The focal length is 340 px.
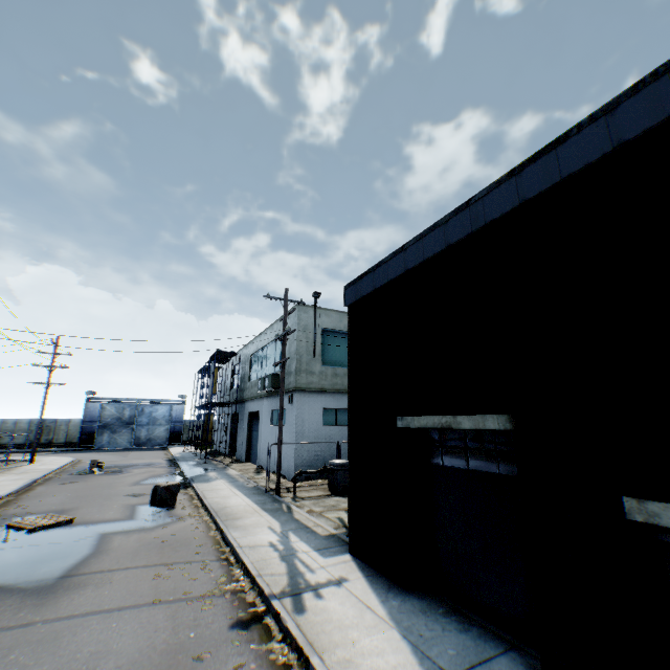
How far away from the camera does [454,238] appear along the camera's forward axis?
15.1ft

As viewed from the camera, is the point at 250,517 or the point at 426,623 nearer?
the point at 426,623

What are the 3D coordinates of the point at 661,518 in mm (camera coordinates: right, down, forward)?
(3342, 1883, 3434)

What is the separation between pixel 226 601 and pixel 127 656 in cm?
186

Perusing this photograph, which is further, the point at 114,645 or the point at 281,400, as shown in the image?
the point at 281,400

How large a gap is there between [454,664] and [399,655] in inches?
29.0

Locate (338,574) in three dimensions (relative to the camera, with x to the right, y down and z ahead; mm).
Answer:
(79, 5138, 7195)

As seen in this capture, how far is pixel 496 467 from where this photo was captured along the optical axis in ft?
18.6

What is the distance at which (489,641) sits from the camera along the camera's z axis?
5.01 m

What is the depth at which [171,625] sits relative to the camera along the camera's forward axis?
5.71 m

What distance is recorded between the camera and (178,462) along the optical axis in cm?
2691

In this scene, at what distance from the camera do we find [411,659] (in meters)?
4.62

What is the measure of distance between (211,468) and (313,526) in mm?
15440

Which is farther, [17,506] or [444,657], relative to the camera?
[17,506]

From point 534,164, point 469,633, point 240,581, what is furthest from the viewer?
point 240,581

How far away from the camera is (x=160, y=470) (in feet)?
77.7

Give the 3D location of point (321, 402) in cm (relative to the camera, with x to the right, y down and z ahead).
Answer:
(-76, 394, 1953)

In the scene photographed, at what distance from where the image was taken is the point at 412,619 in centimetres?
556

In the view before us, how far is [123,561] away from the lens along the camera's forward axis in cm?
830

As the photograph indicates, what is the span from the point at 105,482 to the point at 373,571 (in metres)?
18.5

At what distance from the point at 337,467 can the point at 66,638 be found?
11490mm

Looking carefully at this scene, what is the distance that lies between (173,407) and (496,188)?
50508mm

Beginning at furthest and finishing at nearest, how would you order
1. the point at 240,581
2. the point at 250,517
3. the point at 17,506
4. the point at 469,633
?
the point at 17,506 > the point at 250,517 > the point at 240,581 > the point at 469,633
